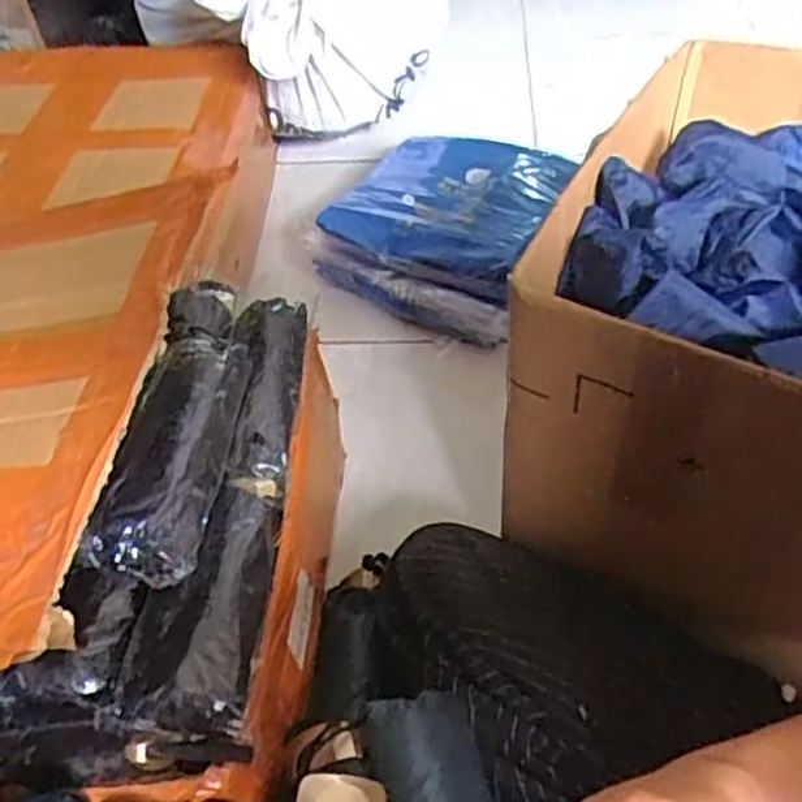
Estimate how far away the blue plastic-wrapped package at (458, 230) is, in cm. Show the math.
Endpoints: (308, 238), (507, 321)
True size ≈ 26.8 cm
Size in pixels = √((507 - 308)² + (321 - 238)²) = 216 px
Focal length ≈ 820 px
Depth = focal length × true size / size in pixels = 820 × 26.8 / 216 = 101.7 cm
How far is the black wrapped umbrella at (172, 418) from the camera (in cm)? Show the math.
Endpoints: (226, 286), (130, 578)
True size ≈ 21.7 cm
Size in pixels = √((226 - 130)² + (578 - 286)²) = 307 px
Depth = focal length × true size / size in pixels = 820 × 21.7 / 307 = 58.0 cm
